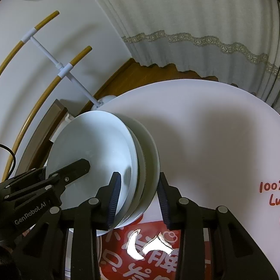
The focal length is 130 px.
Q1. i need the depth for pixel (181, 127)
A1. 19.3 cm

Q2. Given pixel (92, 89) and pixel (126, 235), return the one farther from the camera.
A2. Pixel (92, 89)

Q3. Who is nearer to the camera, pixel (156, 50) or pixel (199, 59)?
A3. Pixel (199, 59)

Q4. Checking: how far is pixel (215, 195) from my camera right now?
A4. 13.9 cm

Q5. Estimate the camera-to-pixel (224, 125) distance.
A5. 16.7 cm

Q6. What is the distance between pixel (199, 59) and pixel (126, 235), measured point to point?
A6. 119.0 cm

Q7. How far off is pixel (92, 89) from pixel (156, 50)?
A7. 82.3 cm

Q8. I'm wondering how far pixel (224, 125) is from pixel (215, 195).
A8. 10.0 cm

